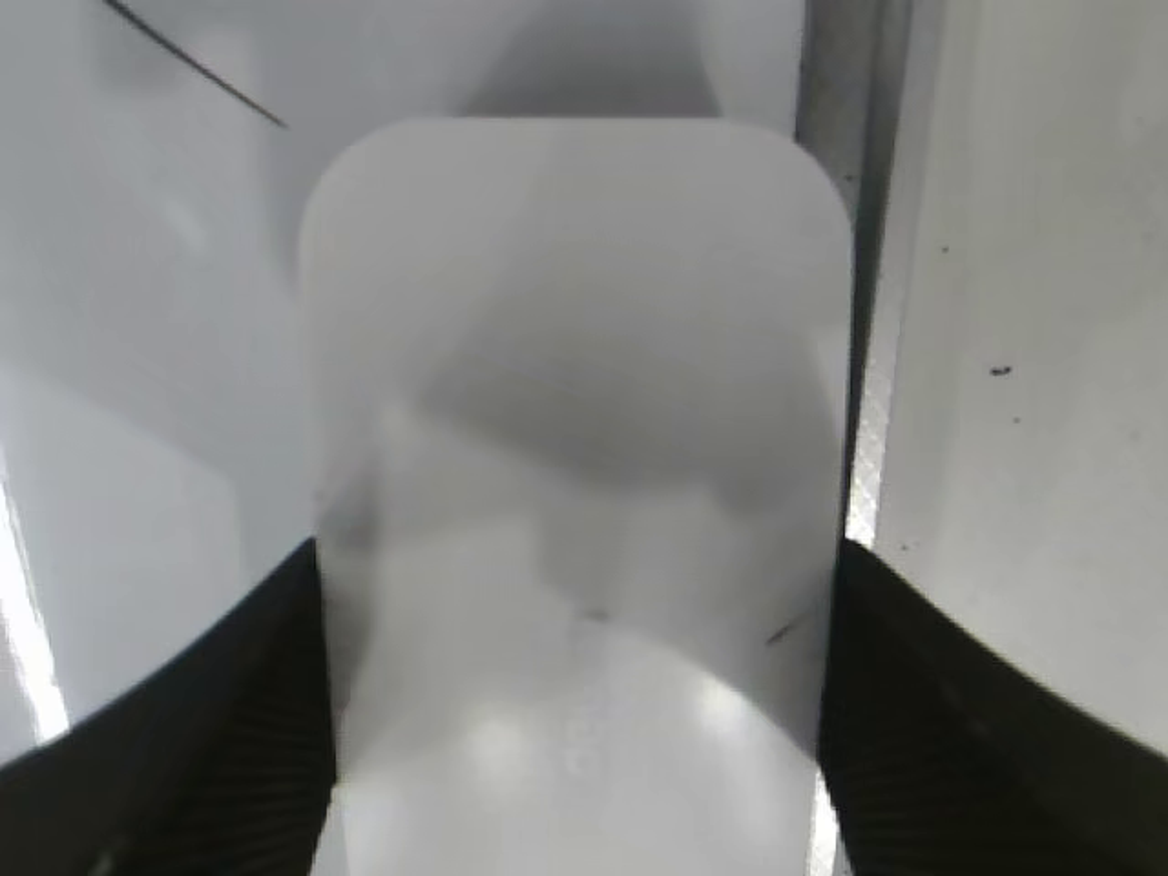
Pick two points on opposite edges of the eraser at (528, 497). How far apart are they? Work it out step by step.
True size ≈ 5.9 cm
Edge pixels: (322, 497), (838, 497)
Size in the image = 838 - 322 = 516 px
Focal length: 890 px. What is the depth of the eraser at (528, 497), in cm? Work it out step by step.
Depth = focal length * true size / size in the image = 890 * 5.9 / 516 = 10.2 cm
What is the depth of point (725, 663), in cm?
10.6
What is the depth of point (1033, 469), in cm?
15.4
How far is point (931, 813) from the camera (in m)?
0.080
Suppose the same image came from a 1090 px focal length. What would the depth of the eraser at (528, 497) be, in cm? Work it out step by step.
Depth = focal length * true size / size in the image = 1090 * 5.9 / 516 = 12.5 cm
